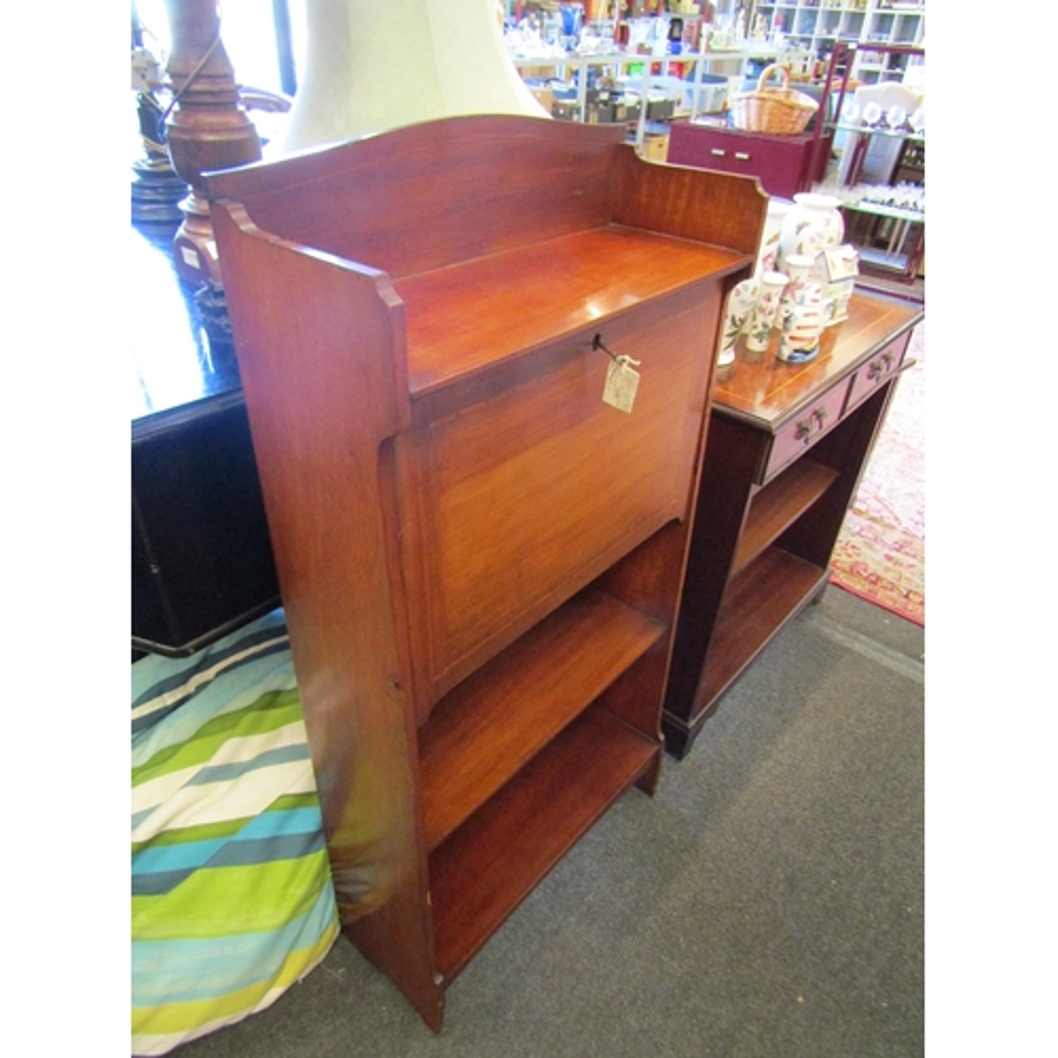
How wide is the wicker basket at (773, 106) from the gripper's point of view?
30 cm
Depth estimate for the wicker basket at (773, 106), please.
333 cm
